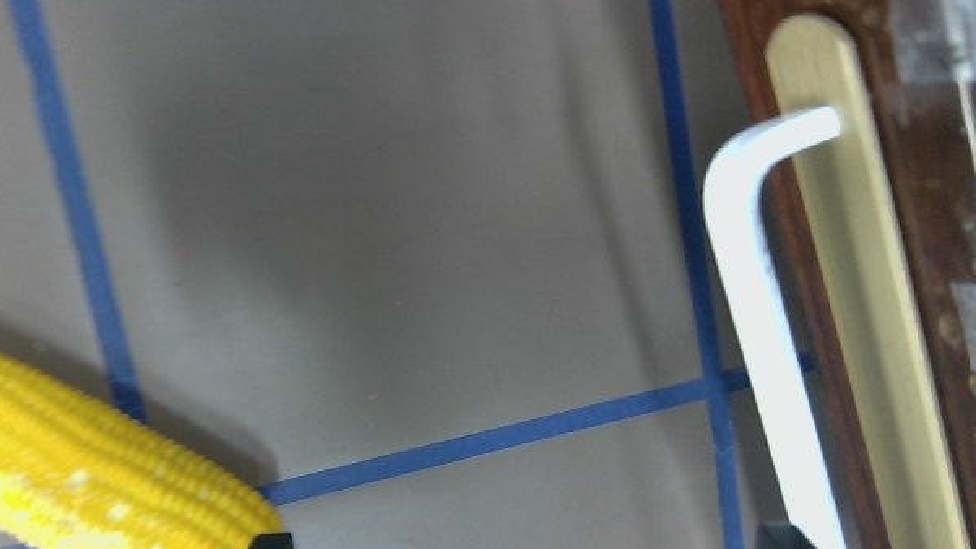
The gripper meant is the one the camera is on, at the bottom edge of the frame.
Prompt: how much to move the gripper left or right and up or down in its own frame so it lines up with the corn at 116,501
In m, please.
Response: left by 0.128, then down by 0.027

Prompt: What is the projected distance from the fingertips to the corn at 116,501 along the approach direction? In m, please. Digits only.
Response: 0.086

